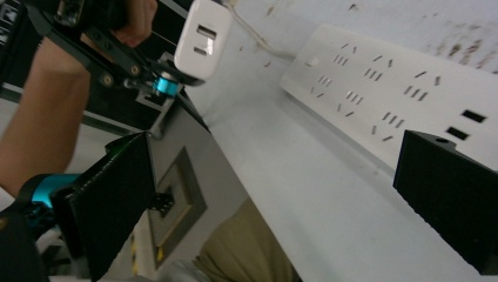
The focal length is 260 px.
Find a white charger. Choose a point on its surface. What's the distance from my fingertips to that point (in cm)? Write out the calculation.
Where the fingertips would meet: at (268, 155), depth: about 11.2 cm
White charger: at (208, 24), depth: about 17.5 cm
Forward = object depth - fingertip depth = 17.5 - 11.2 = 6.3 cm
Right of the fingertips: about -3.6 cm
Down from the fingertips: about -8.7 cm
Distance = sqrt(forward^2 + right^2 + down^2) = sqrt(6.3^2 + (-3.6)^2 + (-8.7)^2) = 11.3 cm
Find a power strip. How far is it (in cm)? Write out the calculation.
Location: (381, 89)
Edge pixels: (379, 158), (411, 51)
Apparent size = sqrt((411 - 379)^2 + (158 - 51)^2) = 112 px
True size: about 9.3 cm
Depth = focal length * true size / apparent size = 260 * 9.3 / 112 = 21.6 cm
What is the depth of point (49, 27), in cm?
18.5
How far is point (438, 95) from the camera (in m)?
0.18
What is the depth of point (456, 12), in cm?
22.1
